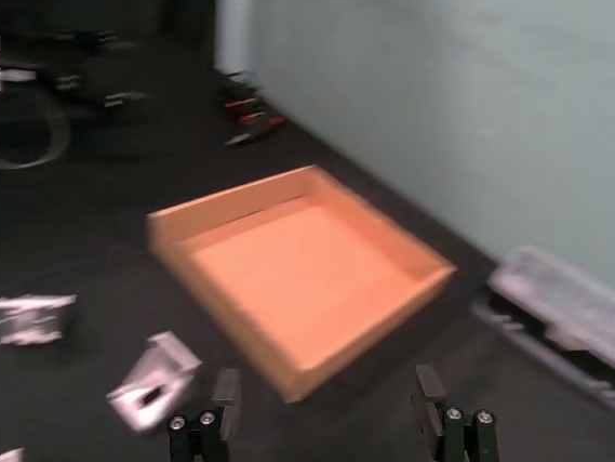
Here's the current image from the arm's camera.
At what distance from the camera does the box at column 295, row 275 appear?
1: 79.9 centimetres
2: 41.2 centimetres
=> 2
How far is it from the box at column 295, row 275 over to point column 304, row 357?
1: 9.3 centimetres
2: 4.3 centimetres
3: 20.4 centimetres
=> 1
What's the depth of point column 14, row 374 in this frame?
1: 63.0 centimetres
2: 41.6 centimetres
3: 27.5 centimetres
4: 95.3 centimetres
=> 3
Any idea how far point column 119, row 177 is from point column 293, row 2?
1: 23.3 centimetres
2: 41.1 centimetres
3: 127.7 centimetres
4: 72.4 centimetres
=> 4
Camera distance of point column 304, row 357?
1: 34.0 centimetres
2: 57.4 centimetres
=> 1
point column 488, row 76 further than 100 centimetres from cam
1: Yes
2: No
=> 2
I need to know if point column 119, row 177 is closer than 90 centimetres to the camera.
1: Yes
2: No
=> 1
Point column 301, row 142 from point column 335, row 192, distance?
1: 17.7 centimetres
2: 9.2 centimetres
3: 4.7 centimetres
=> 1
